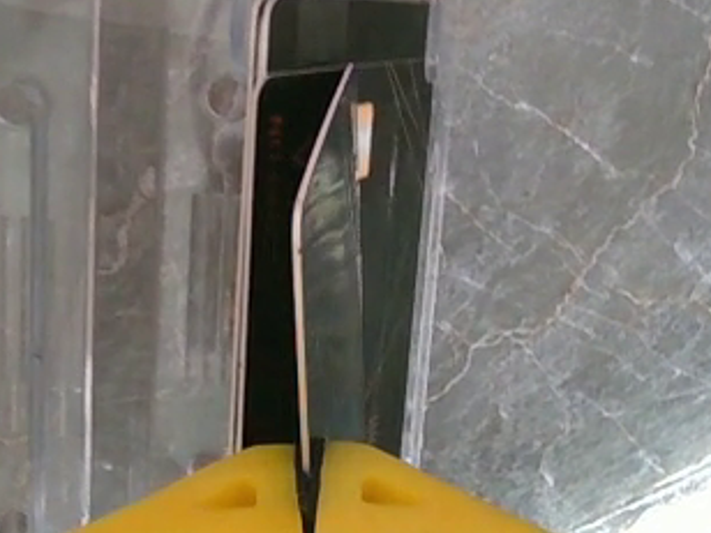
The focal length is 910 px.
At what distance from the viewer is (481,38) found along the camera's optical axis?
0.15 meters

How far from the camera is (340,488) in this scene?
83mm

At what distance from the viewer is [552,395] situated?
17.4 cm

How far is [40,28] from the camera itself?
0.506ft

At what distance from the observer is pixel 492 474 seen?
17.9cm

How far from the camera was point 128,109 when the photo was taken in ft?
0.52

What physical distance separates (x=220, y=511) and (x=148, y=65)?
0.325ft

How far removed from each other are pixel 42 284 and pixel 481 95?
0.09 m

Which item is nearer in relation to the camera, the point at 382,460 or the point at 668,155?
the point at 382,460

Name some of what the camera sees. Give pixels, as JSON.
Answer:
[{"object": "clear tray", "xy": [28, 294]}, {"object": "card", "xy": [310, 294]}]

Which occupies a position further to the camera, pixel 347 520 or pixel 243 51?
pixel 243 51

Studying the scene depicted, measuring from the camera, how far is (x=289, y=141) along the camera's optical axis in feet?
0.38

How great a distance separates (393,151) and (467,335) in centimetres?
4.1

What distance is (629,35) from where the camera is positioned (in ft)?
0.51

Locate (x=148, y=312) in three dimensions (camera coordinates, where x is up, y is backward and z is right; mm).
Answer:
(-8, -169, -39)

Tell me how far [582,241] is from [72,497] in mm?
109

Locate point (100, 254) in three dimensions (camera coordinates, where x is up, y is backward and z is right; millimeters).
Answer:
(2, -166, -47)

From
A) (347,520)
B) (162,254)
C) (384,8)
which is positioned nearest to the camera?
(347,520)
